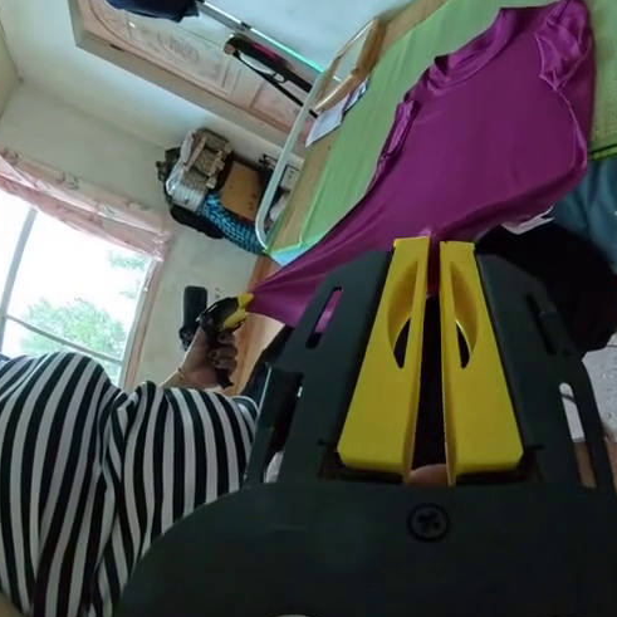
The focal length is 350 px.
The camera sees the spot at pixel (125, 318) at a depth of 4657 mm.
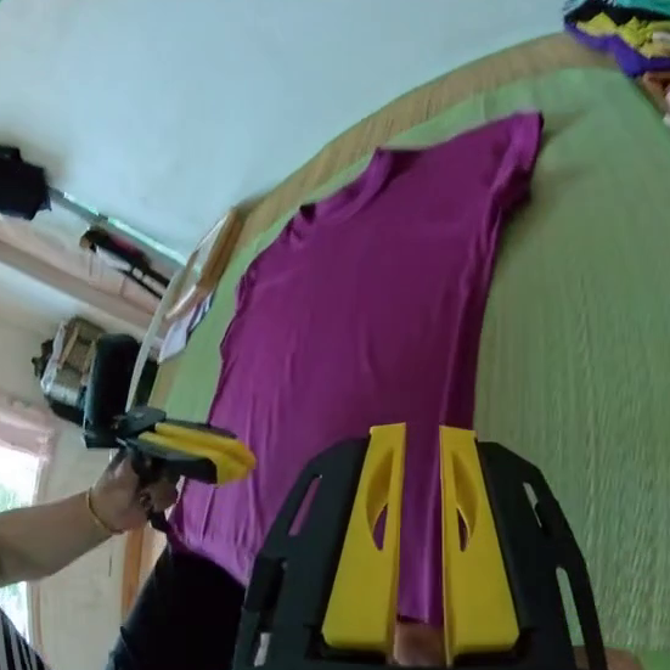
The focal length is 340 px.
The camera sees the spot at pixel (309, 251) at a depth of 795 mm.
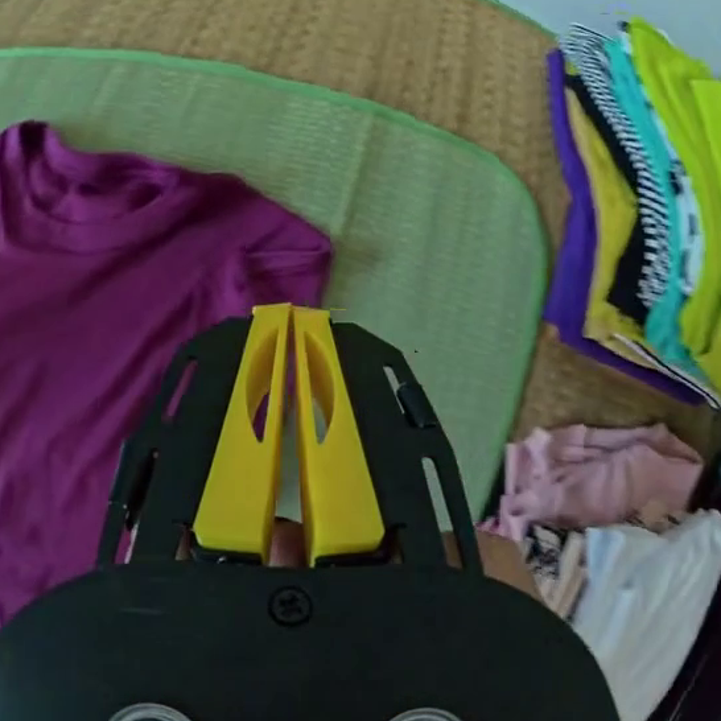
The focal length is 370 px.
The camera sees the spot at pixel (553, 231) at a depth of 473 mm.
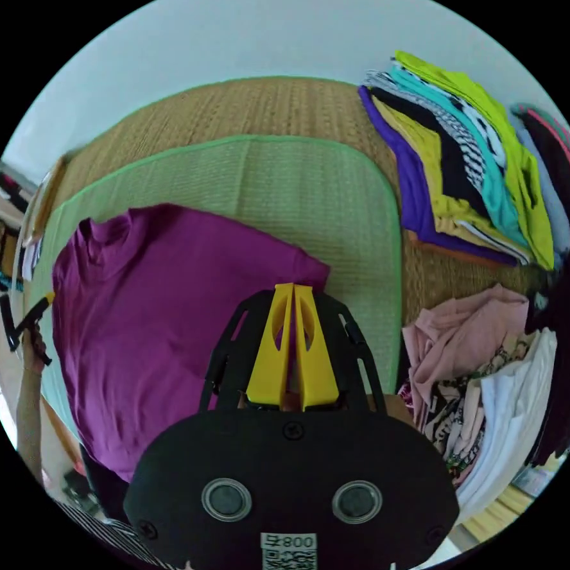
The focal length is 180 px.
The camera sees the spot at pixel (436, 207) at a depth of 188 mm.
